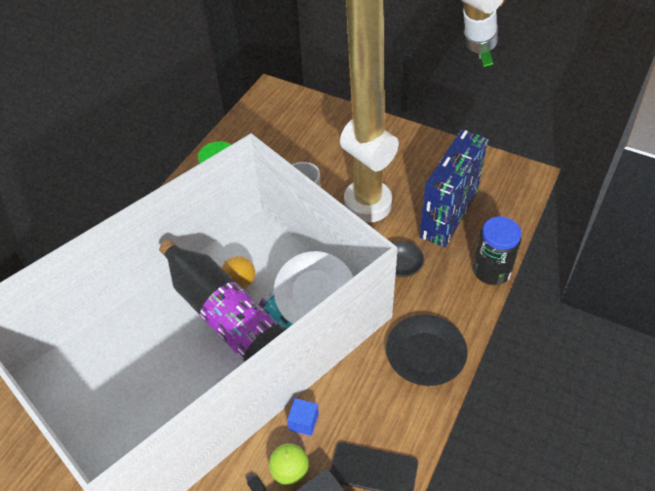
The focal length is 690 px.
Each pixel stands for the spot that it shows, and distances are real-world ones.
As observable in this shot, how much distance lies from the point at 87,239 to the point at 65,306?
0.487 feet

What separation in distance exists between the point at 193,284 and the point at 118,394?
9.57 inches

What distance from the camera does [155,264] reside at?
54.94 inches

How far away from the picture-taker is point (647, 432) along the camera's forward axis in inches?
85.33

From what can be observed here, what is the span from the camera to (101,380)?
1.288 metres

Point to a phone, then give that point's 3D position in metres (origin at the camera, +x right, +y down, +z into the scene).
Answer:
(373, 469), at (0.078, 0.376, 1.159)

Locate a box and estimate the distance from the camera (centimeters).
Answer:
(452,187), 133.9 centimeters

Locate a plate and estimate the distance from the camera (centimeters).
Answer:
(426, 350), 130.2 centimeters

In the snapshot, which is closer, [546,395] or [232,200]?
[232,200]

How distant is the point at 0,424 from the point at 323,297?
23.85 inches

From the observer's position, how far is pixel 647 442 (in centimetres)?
214.5

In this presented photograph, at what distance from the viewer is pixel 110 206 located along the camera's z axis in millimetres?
2849

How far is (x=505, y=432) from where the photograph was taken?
2186 mm

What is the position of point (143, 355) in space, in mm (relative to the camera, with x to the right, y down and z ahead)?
(-344, 206, 1318)

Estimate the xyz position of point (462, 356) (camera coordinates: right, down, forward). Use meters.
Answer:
(0.252, 0.207, 1.280)

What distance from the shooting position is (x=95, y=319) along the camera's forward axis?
1366mm

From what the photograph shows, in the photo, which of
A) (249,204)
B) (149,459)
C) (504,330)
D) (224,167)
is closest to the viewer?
(149,459)

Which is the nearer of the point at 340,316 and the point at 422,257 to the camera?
the point at 340,316

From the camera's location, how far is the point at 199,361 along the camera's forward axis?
4.280ft

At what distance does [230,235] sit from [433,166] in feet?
1.636
